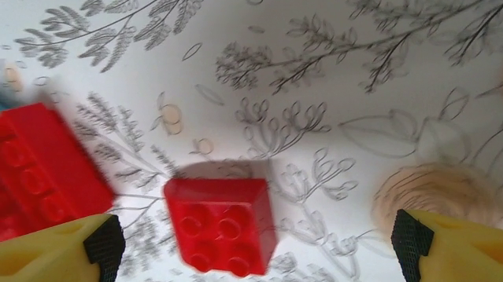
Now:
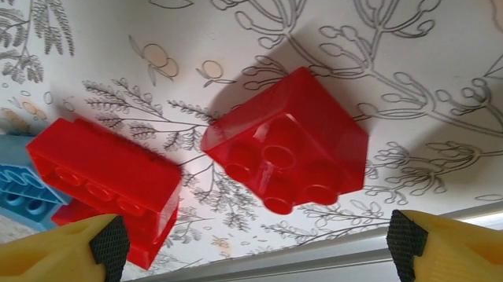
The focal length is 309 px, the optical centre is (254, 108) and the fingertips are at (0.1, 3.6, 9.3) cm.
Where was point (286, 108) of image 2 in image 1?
[250, 201]
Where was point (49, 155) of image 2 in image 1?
[18, 129]
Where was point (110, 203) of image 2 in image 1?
[34, 196]
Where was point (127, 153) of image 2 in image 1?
[81, 162]
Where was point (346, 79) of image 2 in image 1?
[285, 200]
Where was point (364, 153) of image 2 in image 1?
[270, 252]
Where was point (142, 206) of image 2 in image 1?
[71, 212]
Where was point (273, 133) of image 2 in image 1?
[232, 212]
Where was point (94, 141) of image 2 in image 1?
[60, 137]
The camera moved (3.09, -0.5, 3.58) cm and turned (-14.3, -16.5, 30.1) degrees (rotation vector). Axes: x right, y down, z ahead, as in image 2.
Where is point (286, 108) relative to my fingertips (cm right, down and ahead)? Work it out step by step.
In image 1: (250, 201)
Lens distortion: small
With the camera's turn undone = (250, 201) rotated by (14.3, 16.5, -30.1) degrees = (365, 93)
Disparity in x = 365 − 286 = 79 px
Pixels from centre = 365 − 254 = 111 px
Depth = (focal length × move right − pixels from centre × move ahead) ÷ disparity = (309 × 3.09 − 111 × 3.58) ÷ 79 = (954.81 − 397.38) ÷ 79 = 557.43 ÷ 79 = 7.1 cm
Right of the camera = (x − centre x) × depth ÷ focal length = (286 − 254) × 7.1 ÷ 309 = 0.7 cm
Down from the camera = (y − centre y) × depth ÷ focal length = (108 − 108) × 7.1 ÷ 309 = 0.0 cm
Offset = (right, down, depth) − fingertips = (0.7, 0.0, 7.1) − (0.1, 3.6, 9.3) = (0.6, -3.6, -2.2) cm
Between the fingers? no
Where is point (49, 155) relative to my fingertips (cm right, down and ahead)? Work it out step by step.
In image 1: (18, 129)
Lens distortion: small
With the camera's turn undone = (18, 129) rotated by (14.3, 16.5, -30.1) degrees = (153, 134)
Disparity in x = 153 − 49 = 104 px
Pixels from centre = 153 − 254 = -101 px
Depth = (focal length × move right − pixels from centre × move ahead) ÷ disparity = (309 × 3.09 − (-101) × 3.58) ÷ 104 = (954.81 − (-361.58)) ÷ 104 = 1316.39 ÷ 104 = 12.7 cm
Right of the camera = (x − centre x) × depth ÷ focal length = (49 − 254) × 12.7 ÷ 309 = -8.4 cm
Down from the camera = (y − centre y) × depth ÷ focal length = (155 − 108) × 12.7 ÷ 309 = 1.9 cm
Offset = (right, down, depth) − fingertips = (-8.4, 1.9, 12.7) − (0.1, 3.6, 9.3) = (-8.5, -1.7, 3.4) cm
Between the fingers? no
